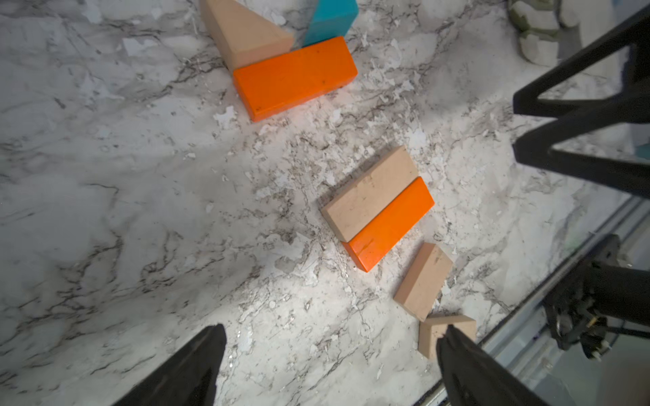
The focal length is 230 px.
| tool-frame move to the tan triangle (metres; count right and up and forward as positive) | (-0.046, +0.110, +0.100) |
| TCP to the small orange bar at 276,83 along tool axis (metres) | 0.111 |
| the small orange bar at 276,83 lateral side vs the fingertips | left |
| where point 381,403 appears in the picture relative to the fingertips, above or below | below |
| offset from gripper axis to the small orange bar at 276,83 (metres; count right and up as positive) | (-0.035, +0.088) |
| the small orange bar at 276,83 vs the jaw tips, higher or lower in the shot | higher |
